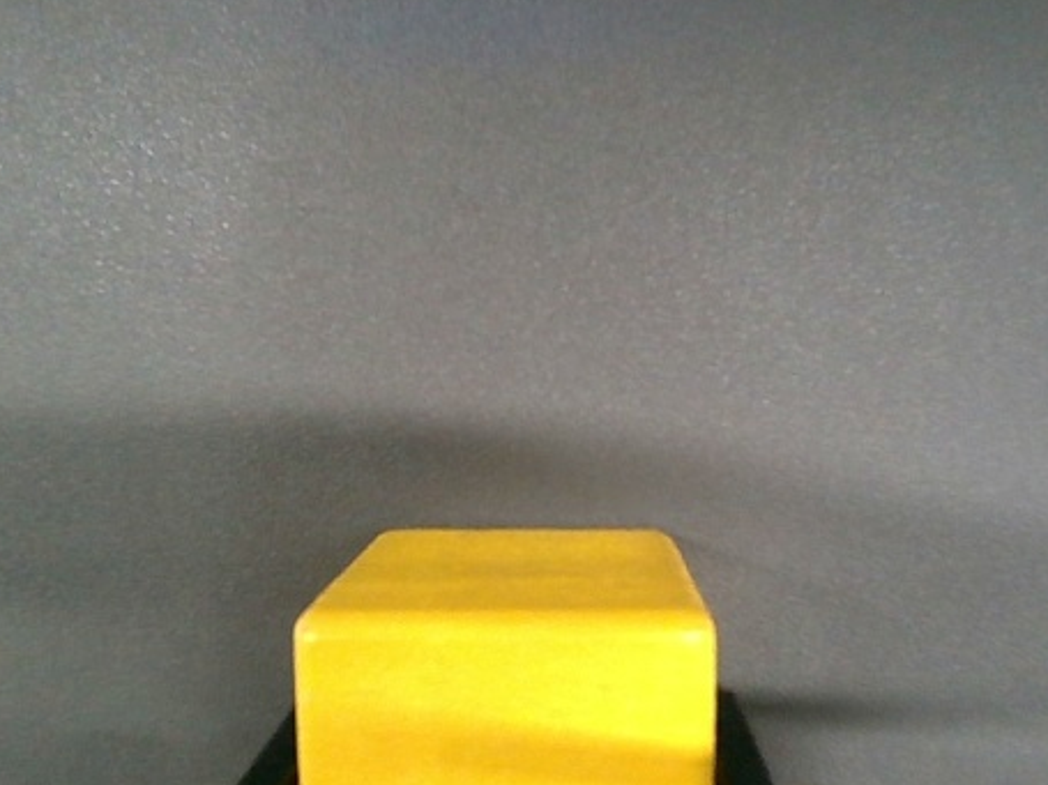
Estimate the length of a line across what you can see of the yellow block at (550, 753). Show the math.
True size ≈ 4.9 cm
Edges: (300, 753), (712, 753)
Size in the image = 712 - 300 = 412 px
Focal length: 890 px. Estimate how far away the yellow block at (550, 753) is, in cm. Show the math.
Depth = focal length * true size / size in the image = 890 * 4.9 / 412 = 10.6 cm
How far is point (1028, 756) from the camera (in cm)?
15.6
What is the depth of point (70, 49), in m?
0.14
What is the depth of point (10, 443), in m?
0.15
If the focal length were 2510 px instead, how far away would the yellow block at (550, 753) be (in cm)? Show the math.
Depth = focal length * true size / size in the image = 2510 * 4.9 / 412 = 29.9 cm
